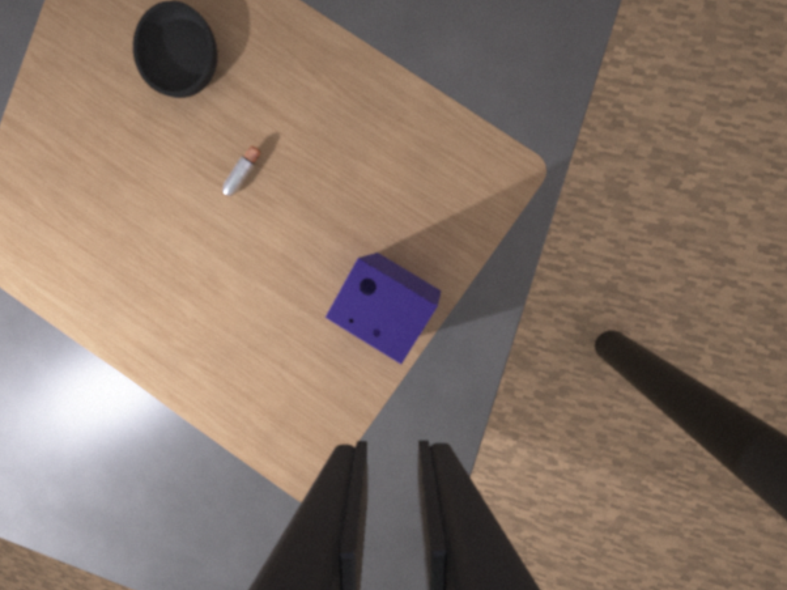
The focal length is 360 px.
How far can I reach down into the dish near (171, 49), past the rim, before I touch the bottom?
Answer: ~1.3 centimeters
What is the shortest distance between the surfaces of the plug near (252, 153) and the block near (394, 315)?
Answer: ~14.4 centimeters
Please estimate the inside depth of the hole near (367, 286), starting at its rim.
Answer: ~1.1 centimeters
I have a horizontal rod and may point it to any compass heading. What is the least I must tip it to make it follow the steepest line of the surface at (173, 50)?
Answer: ~0 deg
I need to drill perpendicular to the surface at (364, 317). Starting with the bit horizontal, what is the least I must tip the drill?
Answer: ~90 deg
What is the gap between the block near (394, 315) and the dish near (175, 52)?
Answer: ~22.2 centimeters
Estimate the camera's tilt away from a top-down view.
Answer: ~14 deg
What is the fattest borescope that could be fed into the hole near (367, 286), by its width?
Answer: ~1.4 centimeters
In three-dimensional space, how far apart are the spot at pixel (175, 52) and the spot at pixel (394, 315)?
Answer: ~32.9 centimeters
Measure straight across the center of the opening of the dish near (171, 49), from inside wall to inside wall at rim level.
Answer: ~7.3 centimeters
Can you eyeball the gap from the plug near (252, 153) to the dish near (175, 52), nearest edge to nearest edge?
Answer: ~6.8 centimeters
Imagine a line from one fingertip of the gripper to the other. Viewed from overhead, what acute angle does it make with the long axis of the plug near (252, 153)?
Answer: ~51 deg
